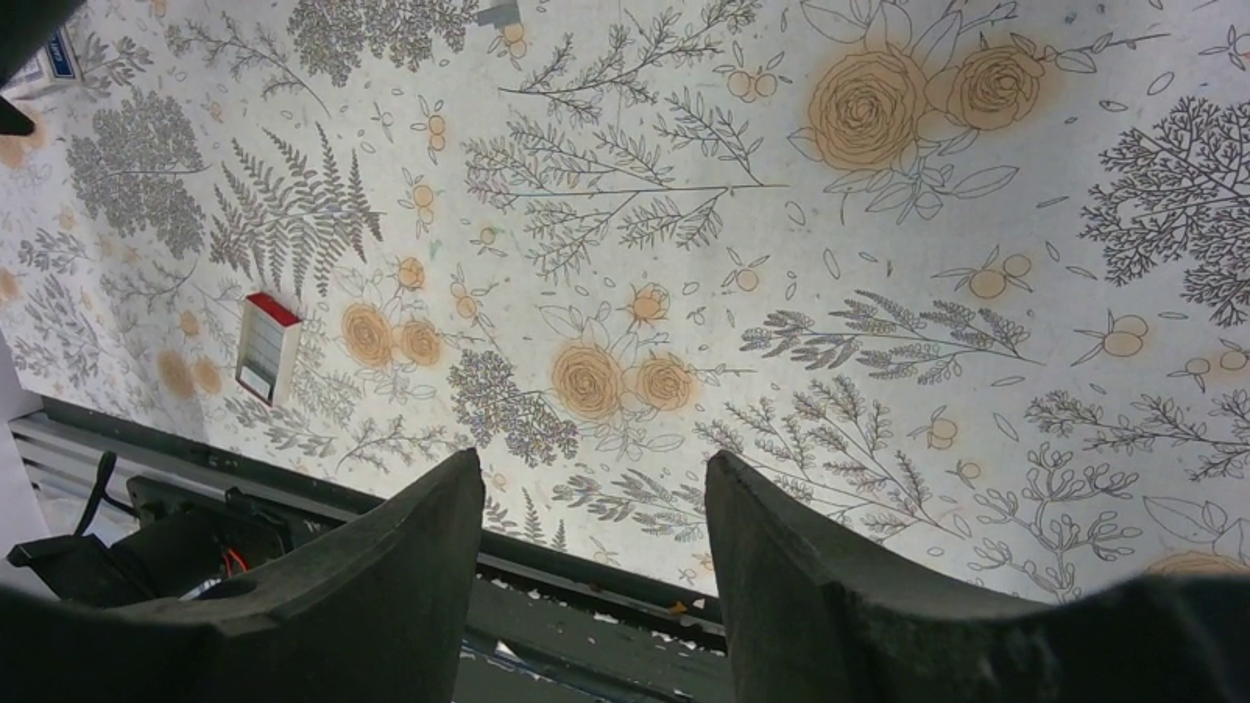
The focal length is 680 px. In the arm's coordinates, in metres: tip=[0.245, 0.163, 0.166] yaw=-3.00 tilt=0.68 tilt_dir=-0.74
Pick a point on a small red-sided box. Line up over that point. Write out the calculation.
Small red-sided box: at (270, 326)
Going straight down, the gripper lands at: (773, 300)
Gap right in the picture ≈ -0.309 m
Gap up in the picture ≈ -0.048 m
Picture right, in the arm's axes = (cos(yaw), sin(yaw)) = (cos(-3.00), sin(-3.00)) = (-0.990, -0.141)
Picture up, in the arm's axes = (-sin(yaw), cos(yaw)) = (0.141, -0.990)
Move = gap right × picture right + gap up × picture up = -0.309 × (-0.990, -0.141) + (-0.048) × (0.141, -0.990) = (0.299, 0.091) m
Target = tip + move = (0.245, 0.163) + (0.299, 0.091) = (0.544, 0.254) m
Distance to move = √(0.299² + 0.091²) = 0.313 m
Already lined up (within 0.02 m)? 0.313 ≥ 0.02, so no
